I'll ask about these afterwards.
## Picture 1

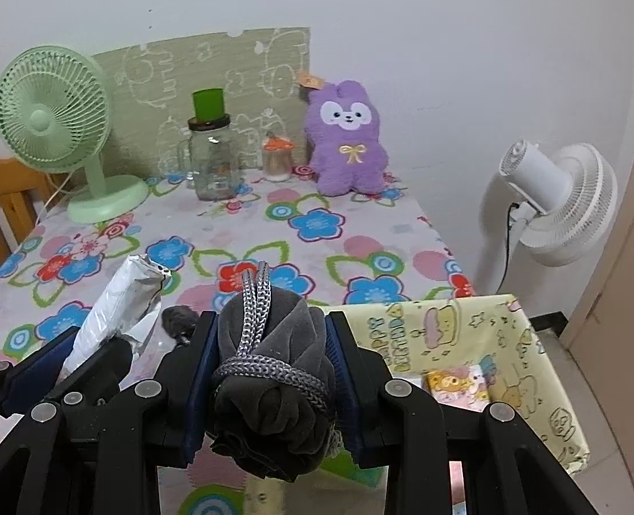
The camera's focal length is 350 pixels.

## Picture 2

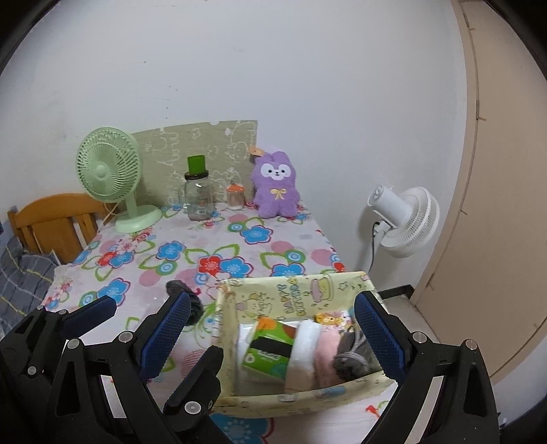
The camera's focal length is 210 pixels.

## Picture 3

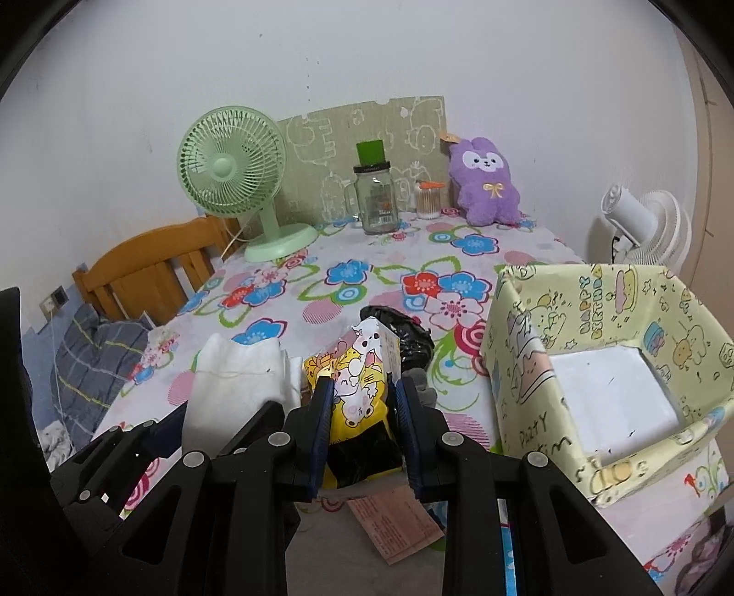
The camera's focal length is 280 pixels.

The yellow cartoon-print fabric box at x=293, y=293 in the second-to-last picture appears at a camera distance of 0.27 m.
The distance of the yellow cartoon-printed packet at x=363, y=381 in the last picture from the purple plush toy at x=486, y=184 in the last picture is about 0.53 m.
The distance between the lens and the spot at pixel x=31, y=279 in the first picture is 0.40 m.
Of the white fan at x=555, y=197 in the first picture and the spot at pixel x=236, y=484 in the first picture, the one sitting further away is the white fan at x=555, y=197 in the first picture.
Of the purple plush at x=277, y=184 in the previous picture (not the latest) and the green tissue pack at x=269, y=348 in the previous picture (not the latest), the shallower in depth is the green tissue pack.
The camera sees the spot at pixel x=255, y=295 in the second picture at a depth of 0.27 m.
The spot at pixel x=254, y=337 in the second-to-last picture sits 0.22 m from the camera.
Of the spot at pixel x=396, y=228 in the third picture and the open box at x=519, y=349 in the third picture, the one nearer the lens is the open box at x=519, y=349 in the third picture.
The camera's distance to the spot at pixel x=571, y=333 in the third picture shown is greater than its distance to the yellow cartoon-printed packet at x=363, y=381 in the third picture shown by 0.08 m.
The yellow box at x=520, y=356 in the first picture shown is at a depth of 0.23 m.
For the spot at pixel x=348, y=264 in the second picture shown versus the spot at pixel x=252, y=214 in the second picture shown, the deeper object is the spot at pixel x=348, y=264 in the second picture shown.
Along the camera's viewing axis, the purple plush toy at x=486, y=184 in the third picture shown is 0.48 m out.
